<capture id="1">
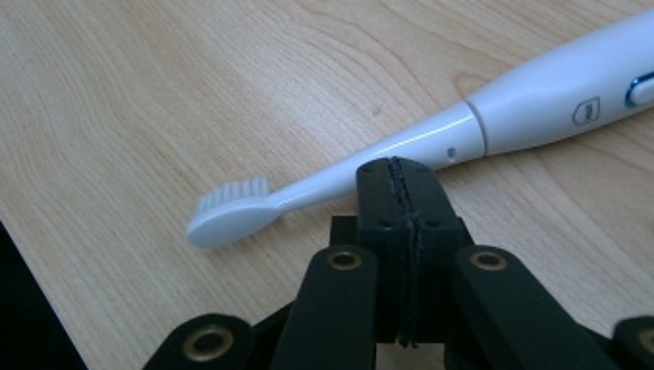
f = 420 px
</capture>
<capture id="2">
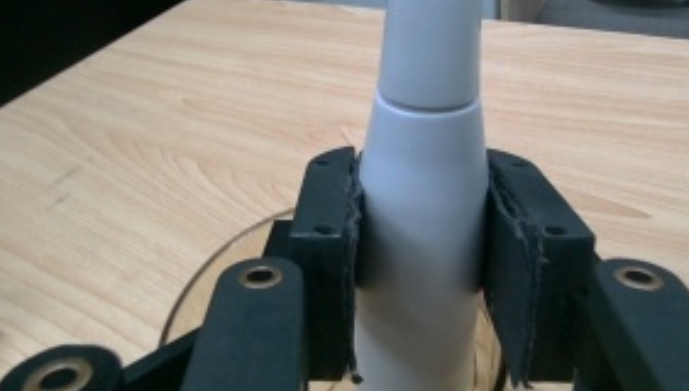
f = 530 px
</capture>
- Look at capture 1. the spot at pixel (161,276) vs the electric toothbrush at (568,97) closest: the electric toothbrush at (568,97)
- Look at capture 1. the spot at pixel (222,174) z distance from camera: 13.1 cm
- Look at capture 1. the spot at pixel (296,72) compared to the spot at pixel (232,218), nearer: the spot at pixel (232,218)
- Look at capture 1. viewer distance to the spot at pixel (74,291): 12.8 cm
